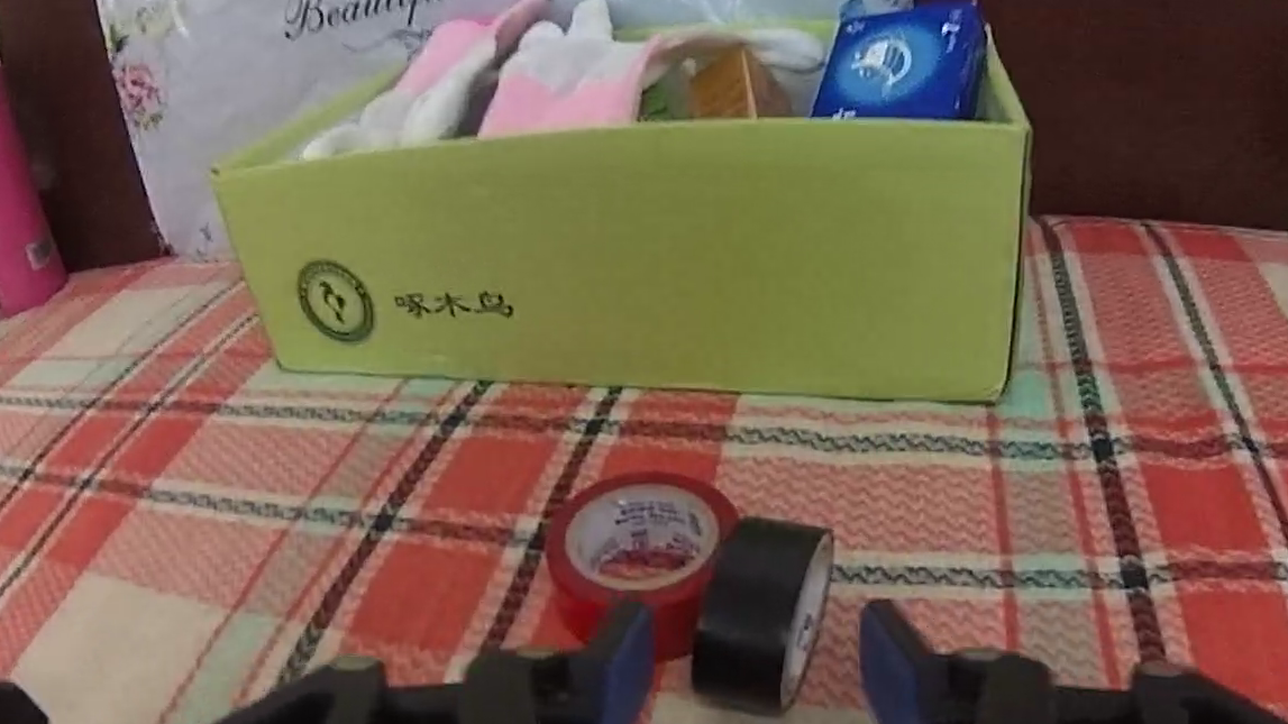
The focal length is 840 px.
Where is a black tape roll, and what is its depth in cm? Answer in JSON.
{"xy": [772, 575], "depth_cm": 16.6}
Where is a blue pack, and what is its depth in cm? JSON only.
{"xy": [915, 63], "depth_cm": 27.0}
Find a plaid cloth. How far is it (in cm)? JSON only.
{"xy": [1252, 458], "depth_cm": 22.0}
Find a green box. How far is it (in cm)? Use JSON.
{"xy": [791, 255], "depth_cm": 23.3}
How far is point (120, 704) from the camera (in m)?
0.167
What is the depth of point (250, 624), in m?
0.192
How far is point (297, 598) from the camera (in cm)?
20.0
